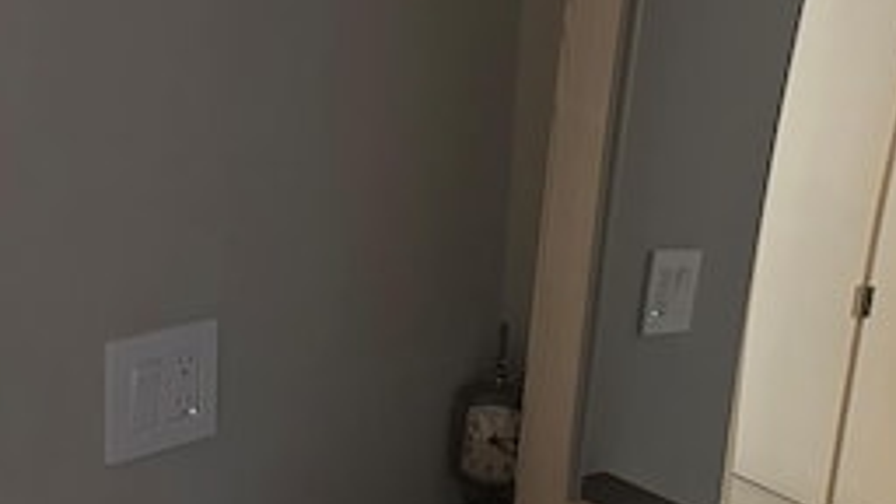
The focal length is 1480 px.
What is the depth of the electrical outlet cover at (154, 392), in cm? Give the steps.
Edges: (160, 328), (160, 452)
Real size ≈ 10.8 cm
Size in pixels = 452 - 328 = 124 px
Distance = focal length × real size / size in pixels = 1480 × 10.8 / 124 = 128.9 cm
